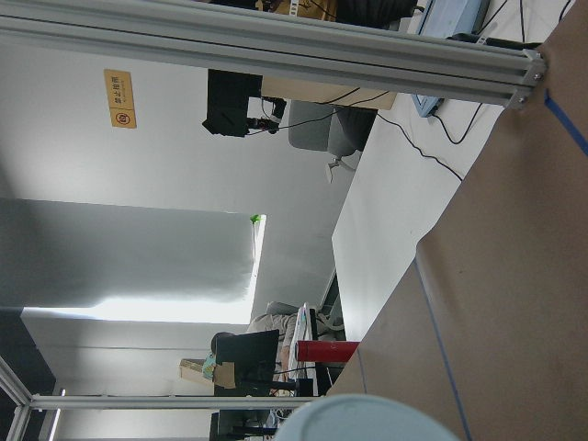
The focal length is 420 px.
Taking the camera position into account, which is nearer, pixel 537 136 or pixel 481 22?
pixel 537 136

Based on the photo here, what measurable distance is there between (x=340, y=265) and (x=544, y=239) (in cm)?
122.1

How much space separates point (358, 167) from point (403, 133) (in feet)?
1.226

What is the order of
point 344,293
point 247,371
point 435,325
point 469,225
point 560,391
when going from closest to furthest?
1. point 560,391
2. point 469,225
3. point 435,325
4. point 344,293
5. point 247,371

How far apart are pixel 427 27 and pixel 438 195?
403 millimetres

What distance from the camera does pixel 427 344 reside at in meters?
0.763

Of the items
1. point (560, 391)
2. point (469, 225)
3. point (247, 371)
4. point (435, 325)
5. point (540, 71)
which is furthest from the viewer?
point (247, 371)

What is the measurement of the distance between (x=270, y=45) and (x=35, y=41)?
245 mm

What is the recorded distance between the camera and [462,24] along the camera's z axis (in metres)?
0.855

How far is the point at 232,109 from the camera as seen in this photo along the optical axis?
4.140 feet

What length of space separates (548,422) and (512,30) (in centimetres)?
62.7

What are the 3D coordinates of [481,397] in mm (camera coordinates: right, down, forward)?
(264, 252, 599)

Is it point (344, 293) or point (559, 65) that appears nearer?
point (559, 65)

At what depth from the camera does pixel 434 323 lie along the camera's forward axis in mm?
745

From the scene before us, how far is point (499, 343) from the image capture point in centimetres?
57.1

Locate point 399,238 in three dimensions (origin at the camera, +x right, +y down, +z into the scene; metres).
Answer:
(0.285, 0.053, 1.165)

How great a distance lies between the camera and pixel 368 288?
1372 millimetres

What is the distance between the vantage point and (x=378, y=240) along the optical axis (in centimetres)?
131.0

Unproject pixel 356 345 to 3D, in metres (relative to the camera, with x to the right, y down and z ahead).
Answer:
(0.190, 0.395, 1.323)

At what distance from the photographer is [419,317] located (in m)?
0.801

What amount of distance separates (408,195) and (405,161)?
0.329 feet

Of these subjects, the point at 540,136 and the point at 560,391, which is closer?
the point at 560,391

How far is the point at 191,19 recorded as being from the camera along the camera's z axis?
1.444 ft
